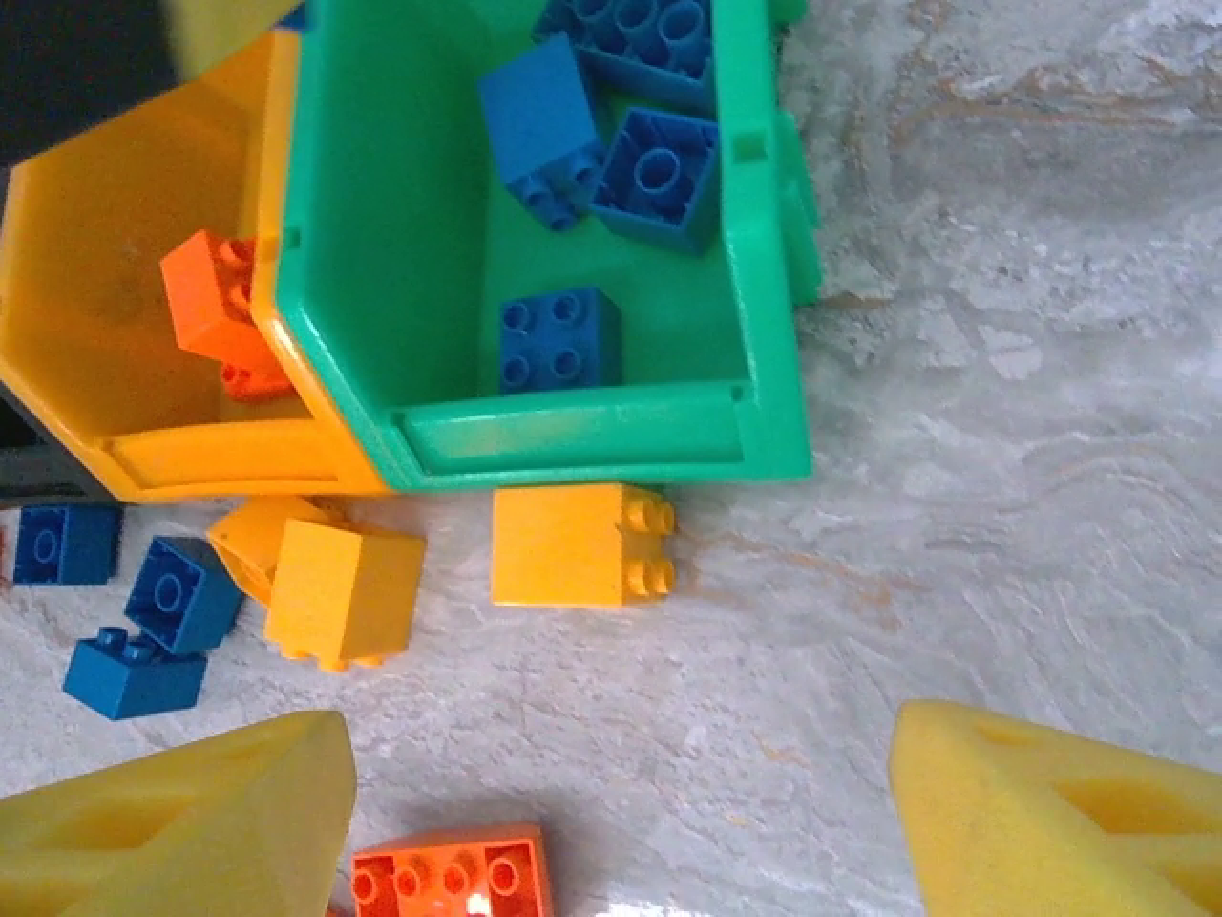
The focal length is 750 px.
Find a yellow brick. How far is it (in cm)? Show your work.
Pixel: (340, 606)
Edge pixels: (275, 585), (414, 611)
Apparent size = √((414 − 275)² + (611 − 585)²) = 141 px
True size ≈ 4.4 cm
Depth = focal length × true size / apparent size = 750 × 4.4 / 141 = 23.4 cm
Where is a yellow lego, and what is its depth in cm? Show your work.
Pixel: (579, 545)
Edge pixels: (493, 545), (663, 545)
Apparent size = 663 − 493 = 170 px
True size ≈ 4.7 cm
Depth = focal length × true size / apparent size = 750 × 4.7 / 170 = 20.7 cm
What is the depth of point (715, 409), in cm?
17.3
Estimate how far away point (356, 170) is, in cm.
19.5
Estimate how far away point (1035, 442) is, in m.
0.183
